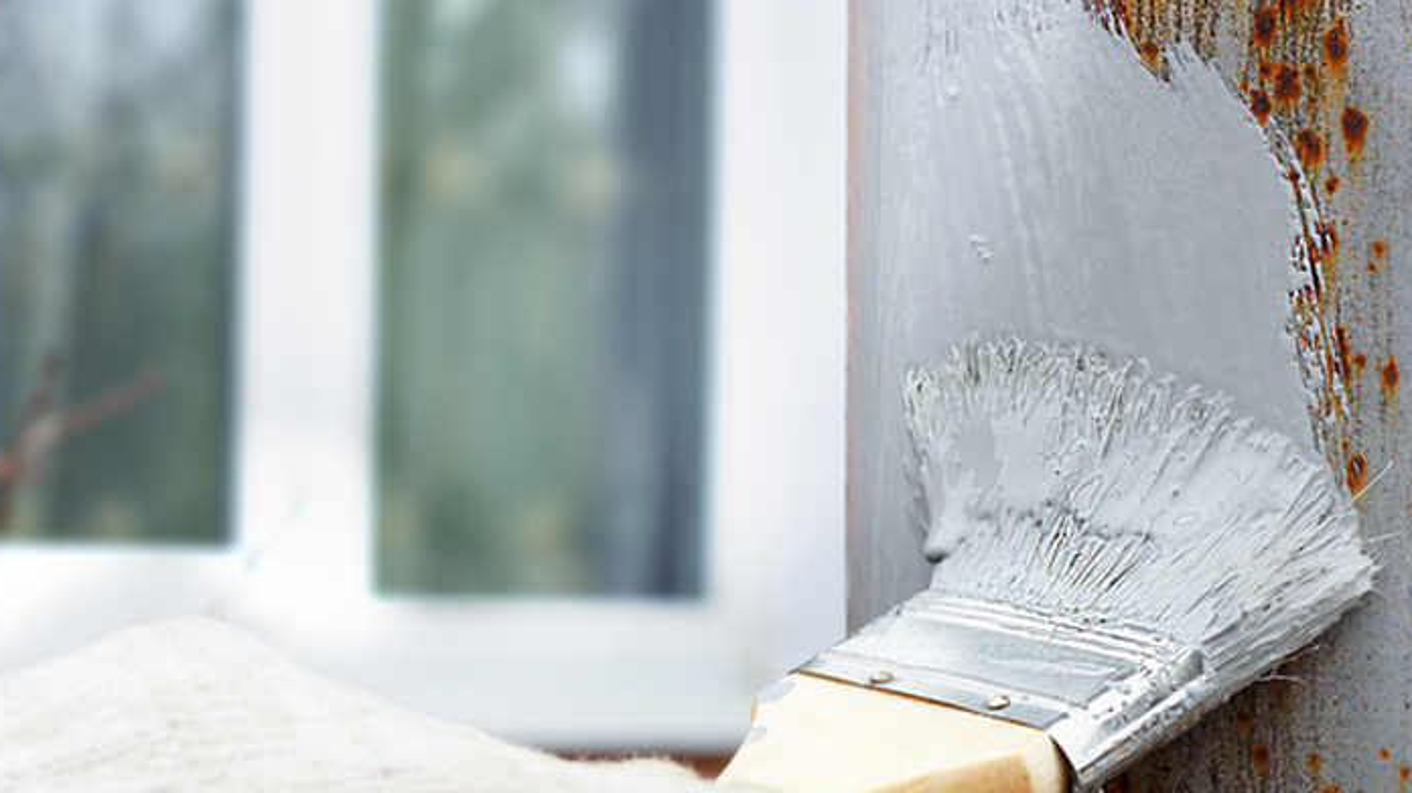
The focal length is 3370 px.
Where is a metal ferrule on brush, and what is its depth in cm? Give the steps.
Position in the image: (1027, 674)
Edge pixels: (844, 637), (1193, 710)
Apparent size = sqrt((1193 - 844)^2 + (710 - 637)^2) = 357 px
Real size: about 4.9 cm
Depth = focal length * real size / apparent size = 3370 * 4.9 / 357 = 46.3 cm
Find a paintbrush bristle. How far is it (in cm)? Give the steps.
Position in the image: (1128, 503)
Edge pixels: (905, 408), (1356, 597)
Apparent size = sqrt((1356 - 905)^2 + (597 - 408)^2) = 489 px
Real size: about 7.0 cm
Depth = focal length * real size / apparent size = 3370 * 7.0 / 489 = 48.2 cm
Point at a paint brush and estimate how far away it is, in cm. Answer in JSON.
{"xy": [1055, 601], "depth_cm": 47.7}
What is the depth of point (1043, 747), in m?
0.453
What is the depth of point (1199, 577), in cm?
47.1
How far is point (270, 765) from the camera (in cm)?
45.3
